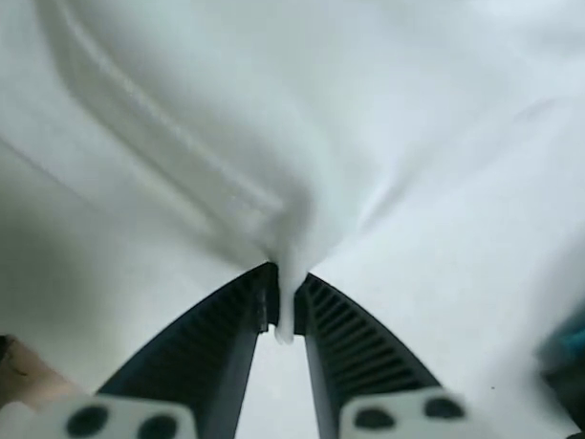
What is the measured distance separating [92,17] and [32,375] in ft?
0.34

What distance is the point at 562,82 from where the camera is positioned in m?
0.13

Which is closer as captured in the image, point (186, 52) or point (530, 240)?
point (186, 52)

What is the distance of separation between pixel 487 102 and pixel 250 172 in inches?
2.85

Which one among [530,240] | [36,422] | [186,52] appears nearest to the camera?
[36,422]

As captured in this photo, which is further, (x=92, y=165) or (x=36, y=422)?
(x=92, y=165)

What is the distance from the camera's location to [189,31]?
0.363ft

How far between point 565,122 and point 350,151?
6.8cm

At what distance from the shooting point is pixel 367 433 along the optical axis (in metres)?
0.07

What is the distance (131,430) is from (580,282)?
0.15 meters

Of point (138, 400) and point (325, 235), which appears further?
point (325, 235)

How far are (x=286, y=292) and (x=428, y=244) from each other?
4.8 centimetres

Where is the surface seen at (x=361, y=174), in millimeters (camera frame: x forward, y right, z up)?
(128, 21, 13)

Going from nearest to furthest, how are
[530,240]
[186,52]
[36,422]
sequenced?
[36,422] < [186,52] < [530,240]

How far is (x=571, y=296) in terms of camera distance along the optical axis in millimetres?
152

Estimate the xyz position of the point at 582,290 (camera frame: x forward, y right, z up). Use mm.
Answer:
(152, 104, -25)

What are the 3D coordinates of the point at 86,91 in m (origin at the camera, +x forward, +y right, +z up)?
(0.113, -0.053, 0.033)

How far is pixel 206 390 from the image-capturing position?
84mm

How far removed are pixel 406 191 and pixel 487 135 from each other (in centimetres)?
2.9

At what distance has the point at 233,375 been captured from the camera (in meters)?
0.10

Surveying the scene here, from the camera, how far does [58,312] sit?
0.423ft

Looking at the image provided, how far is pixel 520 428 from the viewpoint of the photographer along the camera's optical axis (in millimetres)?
170

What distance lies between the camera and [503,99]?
126 mm
